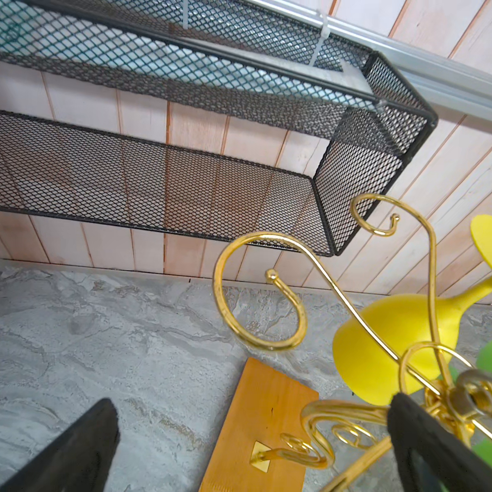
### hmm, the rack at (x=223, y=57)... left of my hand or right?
Left.

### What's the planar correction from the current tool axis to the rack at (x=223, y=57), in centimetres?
1.5 cm to the left, 10.7 cm up.

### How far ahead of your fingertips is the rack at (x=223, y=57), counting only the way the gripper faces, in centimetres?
10.1 cm.

